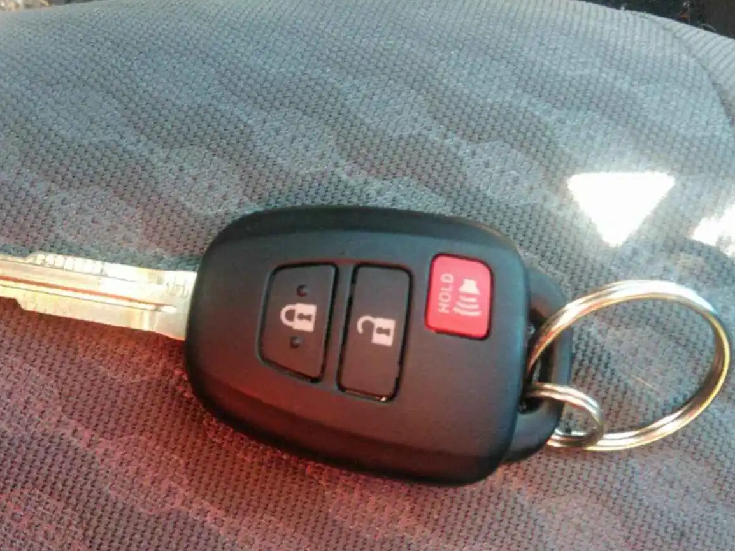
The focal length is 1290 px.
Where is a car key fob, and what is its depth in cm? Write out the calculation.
Location: (373, 339)
Opposite edges: (193, 303), (567, 380)
Size in the image = √((567 - 193)² + (380 - 303)²) = 382 px
Real size ≈ 5.3 cm
Depth = focal length × real size / size in the image = 1290 × 5.3 / 382 = 17.9 cm
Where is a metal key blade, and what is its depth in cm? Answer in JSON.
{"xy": [41, 281], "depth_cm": 18.6}
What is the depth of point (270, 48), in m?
0.20
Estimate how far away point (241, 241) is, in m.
0.18
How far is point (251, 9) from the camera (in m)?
0.21
